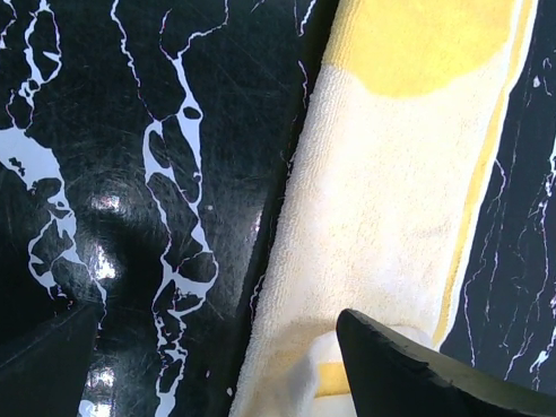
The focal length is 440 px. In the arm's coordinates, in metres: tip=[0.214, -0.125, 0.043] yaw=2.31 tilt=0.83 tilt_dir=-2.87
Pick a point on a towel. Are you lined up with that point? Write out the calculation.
Towel: pixel (422, 67)
Going straight down, the gripper lands at: (177, 299)
Gap right in the picture: about 0.121 m
Gap up in the picture: about 0.106 m
Picture right, in the arm's axes = (cos(yaw), sin(yaw)) = (cos(2.31), sin(2.31)) = (-0.674, 0.739)
Picture up, in the arm's axes = (-sin(yaw), cos(yaw)) = (-0.739, -0.674)
Move = gap right * picture right + gap up * picture up = 0.121 * (-0.674, 0.739) + 0.106 * (-0.739, -0.674) = (-0.160, 0.018) m
New position = tip + move = (0.214, -0.125) + (-0.160, 0.018) = (0.054, -0.107) m
Length of the move = sqrt((-0.160)^2 + 0.018^2) = 0.161 m
Lined up (within 0.02 m)? 0.161 >= 0.02, so no
